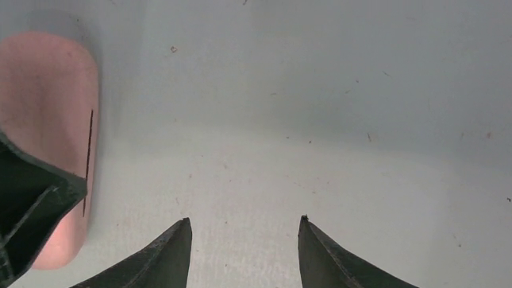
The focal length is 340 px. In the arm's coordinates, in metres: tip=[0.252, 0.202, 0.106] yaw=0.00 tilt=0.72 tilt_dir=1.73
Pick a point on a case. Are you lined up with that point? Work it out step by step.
Case: pixel (51, 103)
Spot straight below the gripper: (262, 189)
Offset right in the image ≈ -0.129 m
Offset up in the image ≈ 0.058 m
Image right, in the arm's axes = (cos(yaw), sin(yaw)) = (cos(0.00), sin(0.00)) = (1.000, 0.000)
Image up, in the arm's axes = (-sin(yaw), cos(yaw)) = (0.000, 1.000)
Move = offset right × image right + offset up × image up = -0.129 × (1.000, 0.000) + 0.058 × (0.000, 1.000) = (-0.129, 0.058) m
New position = tip + move = (0.252, 0.202) + (-0.129, 0.058) = (0.123, 0.260) m
Distance to move = √((-0.129)² + 0.058²) = 0.141 m
Lined up (within 0.02 m)? 0.141 ≥ 0.02, so no
